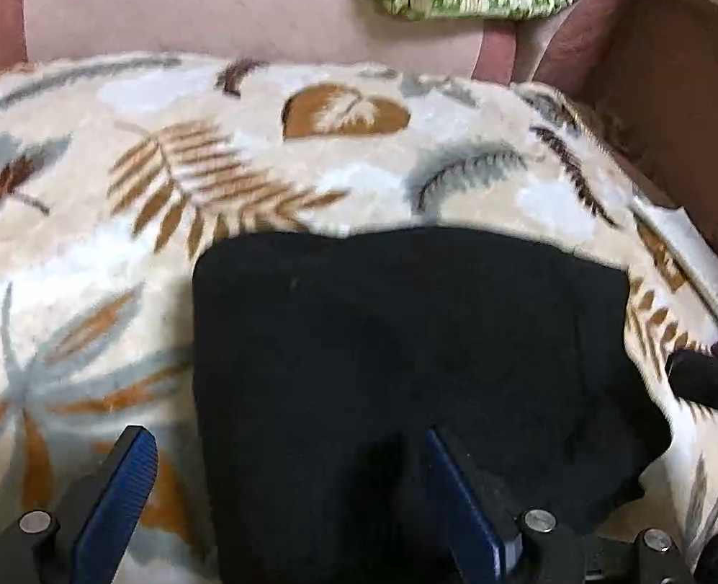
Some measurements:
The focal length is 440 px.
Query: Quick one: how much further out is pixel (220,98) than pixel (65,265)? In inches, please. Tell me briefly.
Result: 6.4 inches more distance.
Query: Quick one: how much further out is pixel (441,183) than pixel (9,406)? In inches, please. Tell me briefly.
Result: 8.3 inches more distance.
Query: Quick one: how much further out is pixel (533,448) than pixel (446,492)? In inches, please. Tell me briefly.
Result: 2.1 inches more distance.
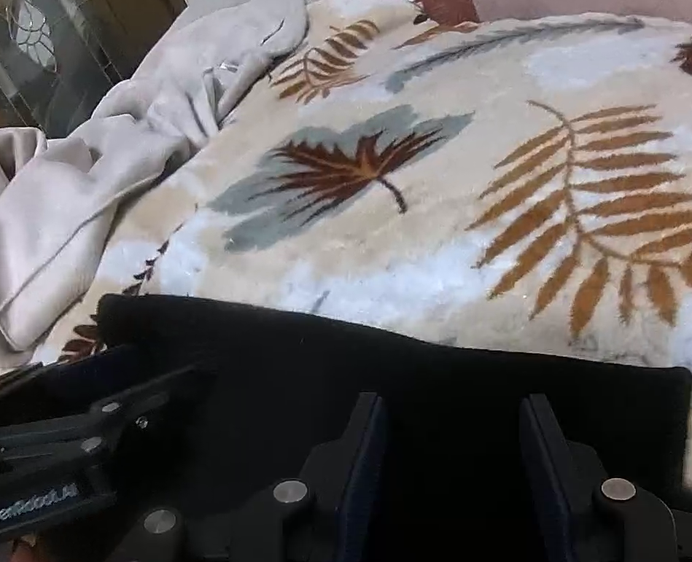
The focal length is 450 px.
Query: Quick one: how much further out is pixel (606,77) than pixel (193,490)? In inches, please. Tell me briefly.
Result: 3.0 inches more distance.
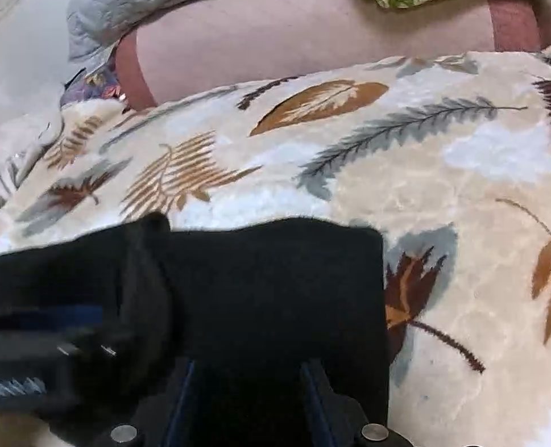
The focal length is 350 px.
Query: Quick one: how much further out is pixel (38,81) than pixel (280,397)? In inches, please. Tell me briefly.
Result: 34.0 inches more distance.
